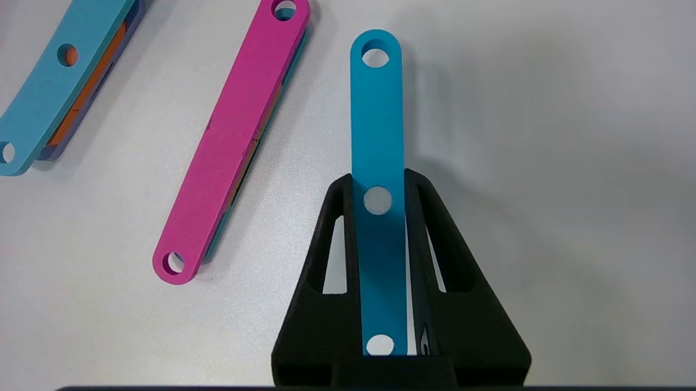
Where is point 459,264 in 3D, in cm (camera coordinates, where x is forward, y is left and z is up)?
(9.4, -2.9, -1.7)

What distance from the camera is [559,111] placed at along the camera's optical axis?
0.453 feet

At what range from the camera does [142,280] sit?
0.160m

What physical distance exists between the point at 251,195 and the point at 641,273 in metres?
0.161

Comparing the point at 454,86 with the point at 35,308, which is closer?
the point at 454,86

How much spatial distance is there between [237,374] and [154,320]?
0.150 ft

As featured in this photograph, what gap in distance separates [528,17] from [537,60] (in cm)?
1.7

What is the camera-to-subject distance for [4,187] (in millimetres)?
165

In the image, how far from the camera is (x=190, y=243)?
0.476 feet

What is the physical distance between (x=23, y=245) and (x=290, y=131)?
0.139 m

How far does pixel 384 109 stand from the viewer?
12.5 centimetres

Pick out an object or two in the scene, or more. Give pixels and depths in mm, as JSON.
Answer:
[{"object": "blue strip", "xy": [377, 120], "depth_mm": 125}]

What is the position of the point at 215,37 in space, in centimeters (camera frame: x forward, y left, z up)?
(15.0, 5.8, 6.9)

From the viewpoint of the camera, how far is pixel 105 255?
16.1cm

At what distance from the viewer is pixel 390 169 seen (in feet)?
0.410

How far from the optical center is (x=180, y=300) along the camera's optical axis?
0.159 meters
